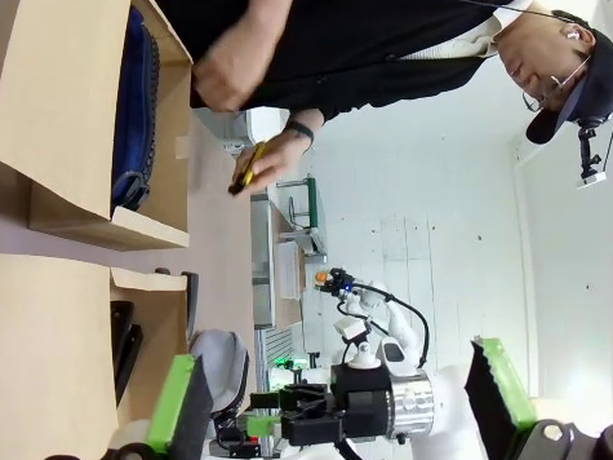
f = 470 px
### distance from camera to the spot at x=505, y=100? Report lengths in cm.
309.4 centimeters

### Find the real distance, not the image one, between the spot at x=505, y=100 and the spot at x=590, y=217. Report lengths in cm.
111.7 centimeters

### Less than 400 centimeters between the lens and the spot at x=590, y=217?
yes

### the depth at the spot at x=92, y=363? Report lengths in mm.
298 millimeters

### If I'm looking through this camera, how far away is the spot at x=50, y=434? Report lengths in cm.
23.8 centimeters

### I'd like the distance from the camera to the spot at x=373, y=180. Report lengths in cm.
383.3 centimeters

